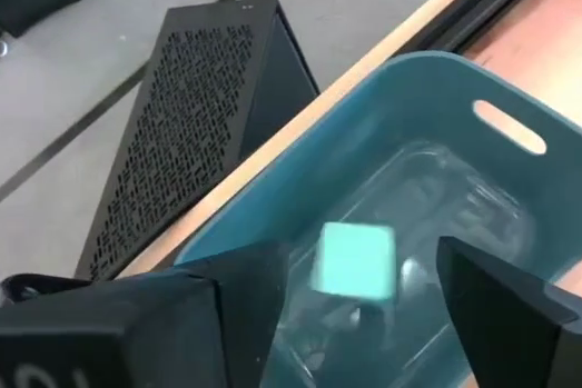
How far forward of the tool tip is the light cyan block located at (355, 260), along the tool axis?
3.4 centimetres forward.
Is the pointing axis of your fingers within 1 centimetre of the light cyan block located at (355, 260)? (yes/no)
no
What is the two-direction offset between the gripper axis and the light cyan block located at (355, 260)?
0.1 centimetres right / 2.3 centimetres down.
